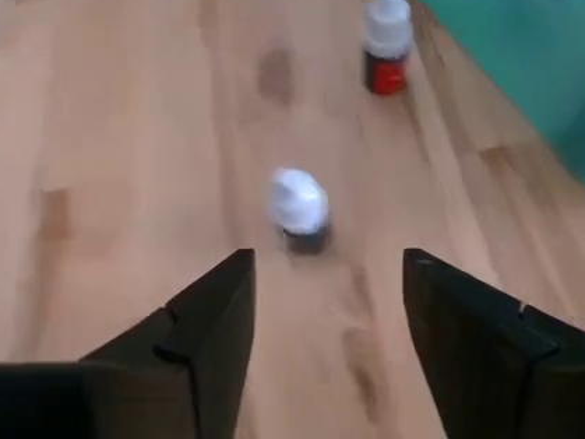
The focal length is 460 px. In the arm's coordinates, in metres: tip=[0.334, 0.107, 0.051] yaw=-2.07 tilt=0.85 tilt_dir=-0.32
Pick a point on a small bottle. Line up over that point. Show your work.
Small bottle: at (387, 35)
Spot straight below the gripper: (355, 318)
Offset right in the picture ≈ 0.020 m
Offset up in the picture ≈ 0.094 m
Picture right, in the arm's axes = (cos(yaw), sin(yaw)) = (cos(-2.07), sin(-2.07)) = (-0.479, -0.878)
Picture up, in the arm's axes = (-sin(yaw), cos(yaw)) = (0.878, -0.479)
Move = offset right · picture right + offset up · picture up = 0.020 · (-0.479, -0.878) + 0.094 · (0.878, -0.479) = (0.073, -0.063) m
Target = tip + move = (0.334, 0.107) + (0.073, -0.063) = (0.407, 0.044) m
Length of the move = √(0.073² + (-0.063)²) = 0.096 m
Lined up already (within 0.02 m)? 0.096 ≥ 0.02, so no
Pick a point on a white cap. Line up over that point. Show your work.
White cap: at (300, 210)
Spot straight below the gripper: (355, 318)
Offset right in the picture ≈ -0.013 m
Offset up in the picture ≈ 0.025 m
Picture right, in the arm's axes = (cos(yaw), sin(yaw)) = (cos(-2.07), sin(-2.07)) = (-0.479, -0.878)
Picture up, in the arm's axes = (-sin(yaw), cos(yaw)) = (0.878, -0.479)
Move = offset right · picture right + offset up · picture up = -0.013 · (-0.479, -0.878) + 0.025 · (0.878, -0.479) = (0.028, -0.001) m
Target = tip + move = (0.334, 0.107) + (0.028, -0.001) = (0.362, 0.106) m
Length of the move = √(0.028² + (-0.001)²) = 0.028 m
Lined up already (within 0.02 m)? 0.028 ≥ 0.02, so no
